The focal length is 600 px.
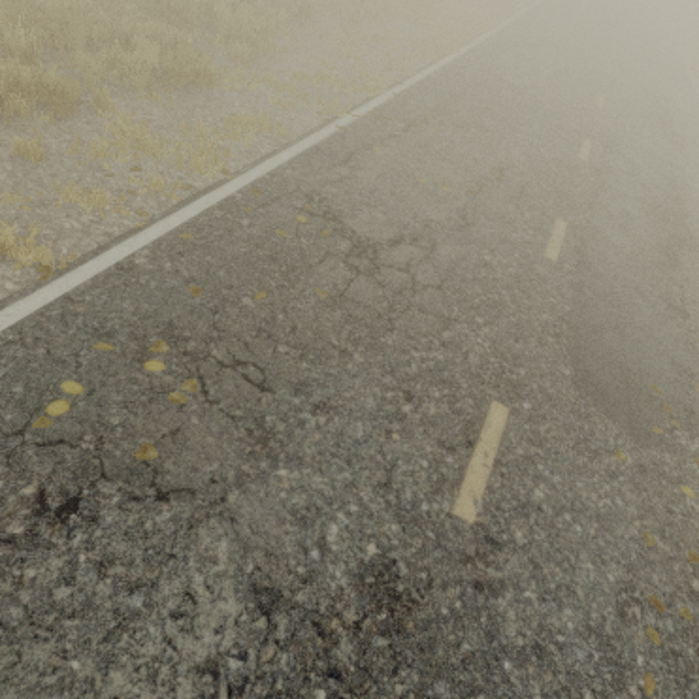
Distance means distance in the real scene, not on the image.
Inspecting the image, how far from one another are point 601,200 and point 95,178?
27.5 ft

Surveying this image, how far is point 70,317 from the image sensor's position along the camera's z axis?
14.9ft

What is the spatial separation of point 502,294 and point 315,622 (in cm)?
477

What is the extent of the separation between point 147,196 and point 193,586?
449 centimetres

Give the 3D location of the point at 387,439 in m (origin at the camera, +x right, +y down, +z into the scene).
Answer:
(0.28, 0.73, 4.72)

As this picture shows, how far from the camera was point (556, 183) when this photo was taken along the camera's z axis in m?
10.7

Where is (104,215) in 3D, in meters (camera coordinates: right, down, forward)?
(-2.36, -1.26, 5.76)

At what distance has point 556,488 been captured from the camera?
5.04 metres

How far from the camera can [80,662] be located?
2.78m

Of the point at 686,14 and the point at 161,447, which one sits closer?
the point at 161,447

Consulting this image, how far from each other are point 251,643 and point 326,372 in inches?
94.3

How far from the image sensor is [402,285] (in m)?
6.52

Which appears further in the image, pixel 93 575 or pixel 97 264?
pixel 97 264

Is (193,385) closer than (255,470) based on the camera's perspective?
No

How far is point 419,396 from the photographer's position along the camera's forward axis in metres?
5.26

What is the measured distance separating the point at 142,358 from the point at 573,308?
5299 millimetres

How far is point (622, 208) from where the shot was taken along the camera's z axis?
1109 cm

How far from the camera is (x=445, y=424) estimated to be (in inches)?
201

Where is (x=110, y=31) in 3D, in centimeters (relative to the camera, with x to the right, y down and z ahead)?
(-350, -456, 897)

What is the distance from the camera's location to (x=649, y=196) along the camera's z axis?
40.0 feet

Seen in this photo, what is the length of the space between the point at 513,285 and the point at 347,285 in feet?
7.65

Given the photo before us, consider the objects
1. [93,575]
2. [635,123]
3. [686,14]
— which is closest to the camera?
[93,575]

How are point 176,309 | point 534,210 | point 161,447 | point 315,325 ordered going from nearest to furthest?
point 161,447
point 176,309
point 315,325
point 534,210
